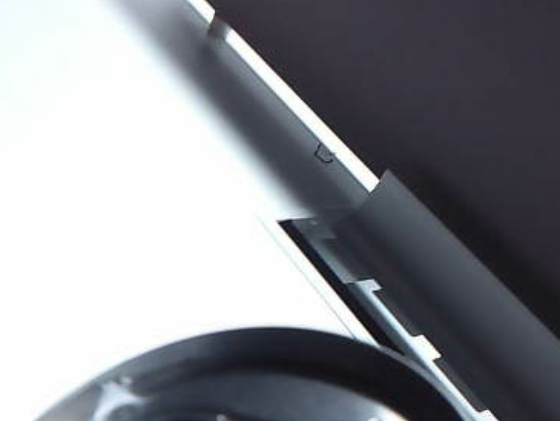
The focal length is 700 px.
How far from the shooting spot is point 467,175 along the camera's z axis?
544 mm

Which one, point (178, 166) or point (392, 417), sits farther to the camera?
point (178, 166)

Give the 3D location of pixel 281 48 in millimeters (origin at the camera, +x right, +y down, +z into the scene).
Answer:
(2, -157, 700)

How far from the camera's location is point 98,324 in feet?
1.249

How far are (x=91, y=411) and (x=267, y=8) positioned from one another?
66.7 cm

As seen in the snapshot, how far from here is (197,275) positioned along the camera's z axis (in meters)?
0.448

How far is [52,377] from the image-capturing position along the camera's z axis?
0.341m

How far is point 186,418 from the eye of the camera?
3.23 inches

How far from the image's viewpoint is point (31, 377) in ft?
1.102

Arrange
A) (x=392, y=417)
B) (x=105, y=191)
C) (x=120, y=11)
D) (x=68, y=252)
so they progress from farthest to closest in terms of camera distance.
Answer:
(x=120, y=11)
(x=105, y=191)
(x=68, y=252)
(x=392, y=417)

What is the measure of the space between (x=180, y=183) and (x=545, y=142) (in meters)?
0.267

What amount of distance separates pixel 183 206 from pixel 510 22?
271 millimetres

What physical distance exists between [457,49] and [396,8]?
0.242 feet

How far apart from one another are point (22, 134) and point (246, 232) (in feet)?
0.536

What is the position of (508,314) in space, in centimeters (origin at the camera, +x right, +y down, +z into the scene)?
(16.4, 7.4, 48.7)

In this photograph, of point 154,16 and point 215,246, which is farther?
point 154,16

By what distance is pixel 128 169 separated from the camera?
514 mm

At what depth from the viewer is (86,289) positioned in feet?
1.307

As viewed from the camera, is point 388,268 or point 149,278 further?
point 388,268

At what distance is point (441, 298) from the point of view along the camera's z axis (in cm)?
52.7

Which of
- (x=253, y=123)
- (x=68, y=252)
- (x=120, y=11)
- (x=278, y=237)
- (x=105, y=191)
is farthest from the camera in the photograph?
(x=120, y=11)

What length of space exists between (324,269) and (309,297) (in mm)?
41

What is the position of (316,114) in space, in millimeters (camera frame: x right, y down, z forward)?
(35, -91, 674)
